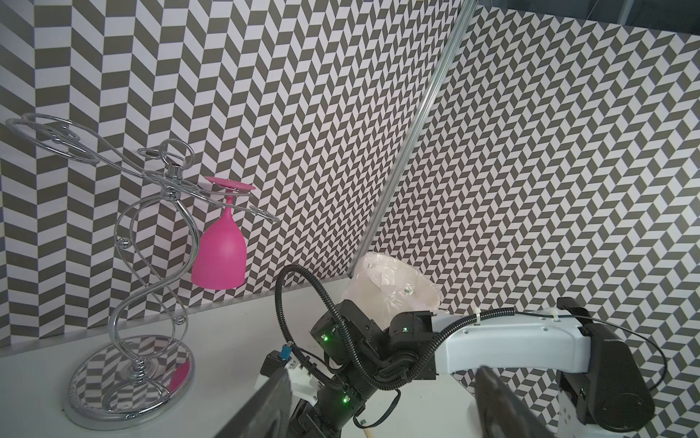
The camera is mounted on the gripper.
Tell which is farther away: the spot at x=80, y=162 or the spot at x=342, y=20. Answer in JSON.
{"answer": "spot at x=342, y=20"}

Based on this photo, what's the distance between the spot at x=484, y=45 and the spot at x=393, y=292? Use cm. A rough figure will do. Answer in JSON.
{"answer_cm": 71}

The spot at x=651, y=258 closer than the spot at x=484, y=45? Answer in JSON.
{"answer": true}

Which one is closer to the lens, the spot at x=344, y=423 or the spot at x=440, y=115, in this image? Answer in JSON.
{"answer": "spot at x=344, y=423"}

